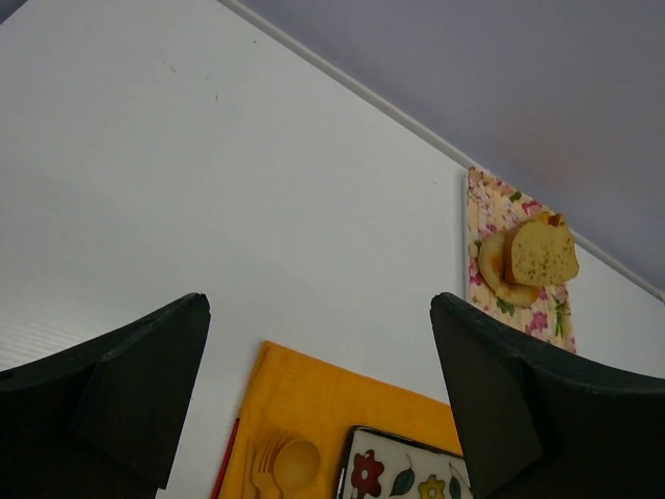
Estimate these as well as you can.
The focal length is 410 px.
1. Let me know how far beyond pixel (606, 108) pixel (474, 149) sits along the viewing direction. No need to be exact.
10 centimetres
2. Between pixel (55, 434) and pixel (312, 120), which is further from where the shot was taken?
pixel (312, 120)
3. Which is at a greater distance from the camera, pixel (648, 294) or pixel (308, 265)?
pixel (648, 294)
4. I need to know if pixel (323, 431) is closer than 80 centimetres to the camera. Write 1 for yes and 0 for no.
1
